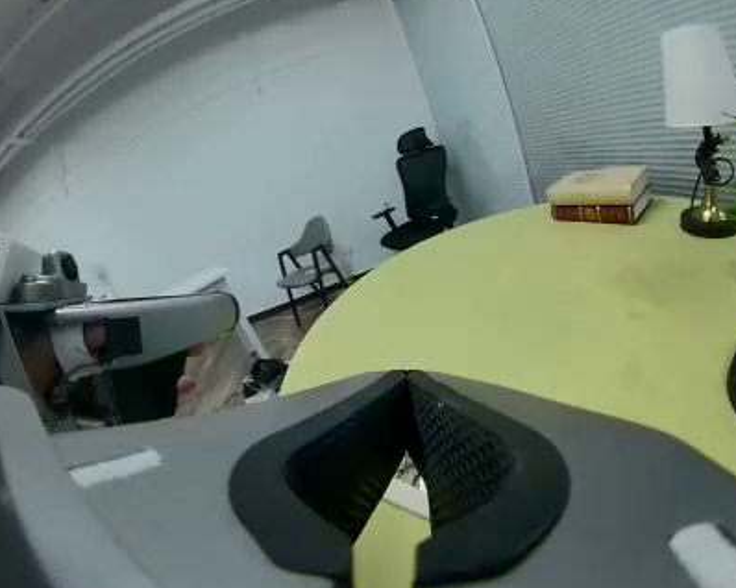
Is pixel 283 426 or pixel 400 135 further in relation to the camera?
pixel 400 135

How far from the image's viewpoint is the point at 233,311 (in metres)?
0.183

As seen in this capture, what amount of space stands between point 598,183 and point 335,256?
2.331 meters

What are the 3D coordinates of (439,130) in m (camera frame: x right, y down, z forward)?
(0.587, -1.374, 2.029)

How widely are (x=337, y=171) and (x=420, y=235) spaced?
991mm

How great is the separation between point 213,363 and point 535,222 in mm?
2672

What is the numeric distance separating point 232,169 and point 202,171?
0.303m

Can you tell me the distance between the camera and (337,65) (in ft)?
6.323

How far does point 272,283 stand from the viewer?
8.964 ft

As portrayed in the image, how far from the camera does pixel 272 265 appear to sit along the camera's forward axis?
265.8 centimetres

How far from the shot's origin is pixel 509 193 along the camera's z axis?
1451 mm

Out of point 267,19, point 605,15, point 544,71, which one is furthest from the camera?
point 267,19

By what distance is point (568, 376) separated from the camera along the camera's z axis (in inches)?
11.08

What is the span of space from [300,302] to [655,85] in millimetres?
2913

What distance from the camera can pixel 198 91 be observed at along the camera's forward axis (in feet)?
6.483

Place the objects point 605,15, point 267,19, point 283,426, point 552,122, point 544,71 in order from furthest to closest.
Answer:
point 267,19
point 552,122
point 544,71
point 605,15
point 283,426

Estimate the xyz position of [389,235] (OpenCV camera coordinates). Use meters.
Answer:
(0.167, -0.465, 2.215)

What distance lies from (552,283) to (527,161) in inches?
41.57

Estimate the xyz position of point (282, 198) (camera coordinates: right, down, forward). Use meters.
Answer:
(-0.799, -0.831, 2.407)

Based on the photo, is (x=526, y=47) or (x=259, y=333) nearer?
(x=526, y=47)

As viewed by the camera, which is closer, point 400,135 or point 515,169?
point 515,169

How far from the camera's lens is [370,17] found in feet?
5.677

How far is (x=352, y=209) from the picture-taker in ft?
8.094
